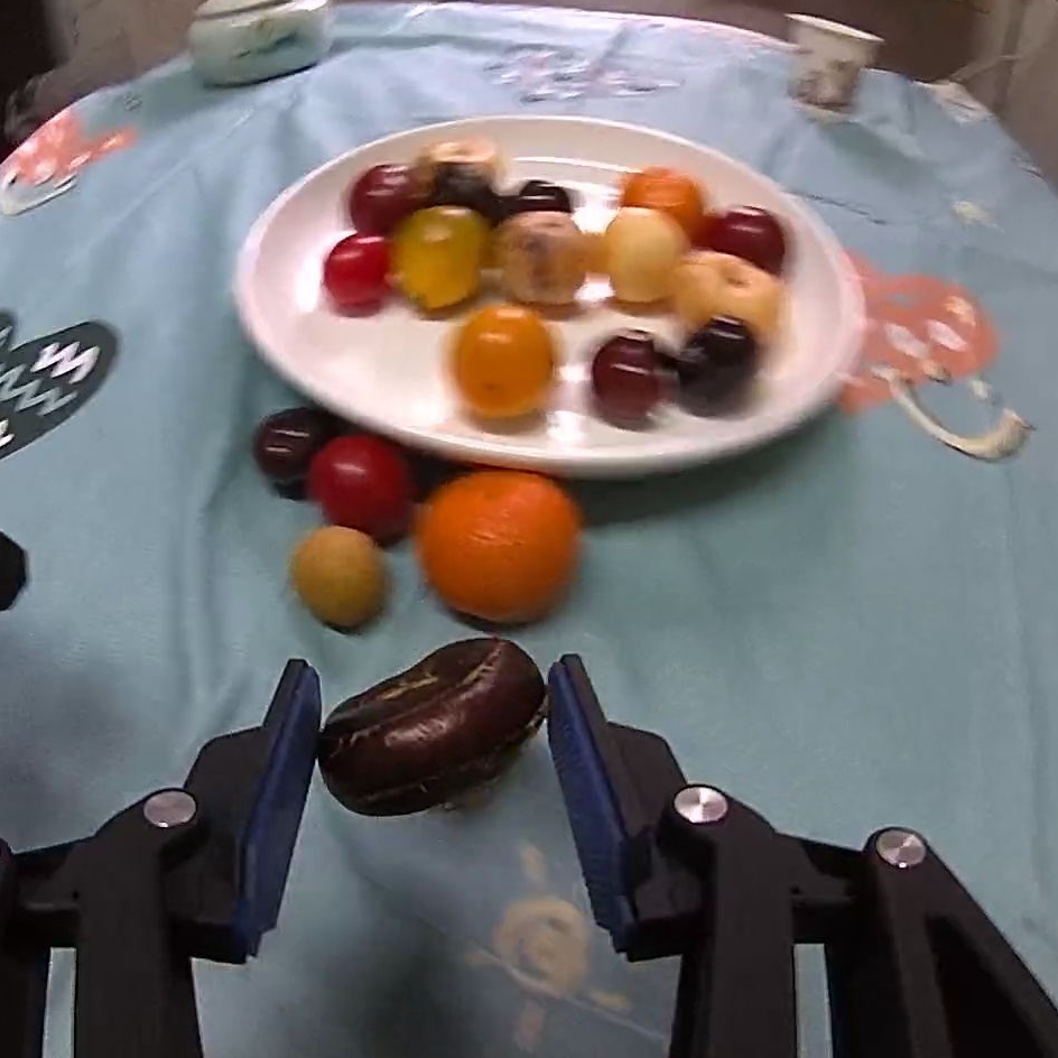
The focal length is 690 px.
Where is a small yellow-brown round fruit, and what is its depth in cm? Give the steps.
Position in the image: (337, 566)
Endpoints: (309, 535), (373, 615)
Apparent size = sqrt((373 - 309)**2 + (615 - 535)**2) = 102 px
Actual size ~ 2.9 cm
Distance from the camera = focal length * actual size / apparent size = 690 * 2.9 / 102 = 19.6 cm
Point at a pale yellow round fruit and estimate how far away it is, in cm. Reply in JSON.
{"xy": [643, 243], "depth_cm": 24.8}
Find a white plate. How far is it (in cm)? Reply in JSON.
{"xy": [376, 369], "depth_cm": 25.7}
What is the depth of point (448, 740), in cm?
10.3
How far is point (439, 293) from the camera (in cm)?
26.2
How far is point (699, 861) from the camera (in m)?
0.066
